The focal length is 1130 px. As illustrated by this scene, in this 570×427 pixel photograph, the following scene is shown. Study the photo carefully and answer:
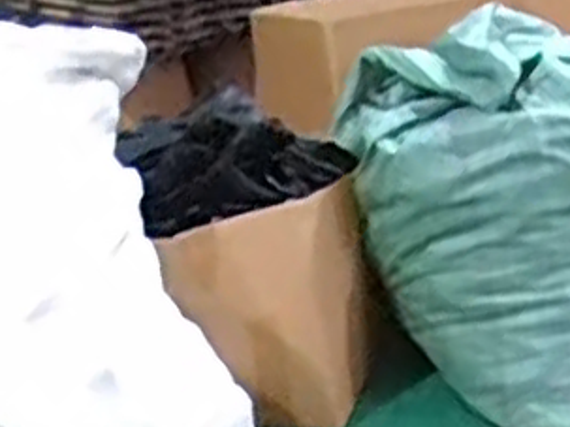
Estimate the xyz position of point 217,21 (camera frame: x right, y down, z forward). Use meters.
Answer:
(-0.135, -0.381, 2.263)

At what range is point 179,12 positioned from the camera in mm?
2214

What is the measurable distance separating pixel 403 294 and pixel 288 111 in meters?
0.648

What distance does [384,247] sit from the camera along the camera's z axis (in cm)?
172.7

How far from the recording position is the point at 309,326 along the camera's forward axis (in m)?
1.693

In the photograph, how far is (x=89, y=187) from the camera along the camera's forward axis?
147.0cm

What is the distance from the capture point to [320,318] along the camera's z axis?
5.569 ft

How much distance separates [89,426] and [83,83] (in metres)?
0.455

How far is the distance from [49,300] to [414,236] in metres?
0.575

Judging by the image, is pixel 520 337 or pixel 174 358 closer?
pixel 174 358

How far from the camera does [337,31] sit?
2026 millimetres

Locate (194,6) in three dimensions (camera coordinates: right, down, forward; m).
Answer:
(-0.177, -0.404, 2.226)

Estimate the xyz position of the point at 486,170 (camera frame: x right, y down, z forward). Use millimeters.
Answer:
(285, -61, 1601)

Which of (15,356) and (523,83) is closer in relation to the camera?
(15,356)

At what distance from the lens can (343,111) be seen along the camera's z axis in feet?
5.821

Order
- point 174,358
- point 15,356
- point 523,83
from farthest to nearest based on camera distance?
point 523,83 → point 174,358 → point 15,356

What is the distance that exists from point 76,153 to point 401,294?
22.29 inches

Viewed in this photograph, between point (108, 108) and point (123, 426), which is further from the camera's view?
point (108, 108)

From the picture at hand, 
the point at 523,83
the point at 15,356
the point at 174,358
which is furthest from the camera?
the point at 523,83

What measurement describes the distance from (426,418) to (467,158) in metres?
0.425

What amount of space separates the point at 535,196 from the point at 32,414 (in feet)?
2.479

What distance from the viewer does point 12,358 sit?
1321mm

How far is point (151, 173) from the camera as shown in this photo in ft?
6.017
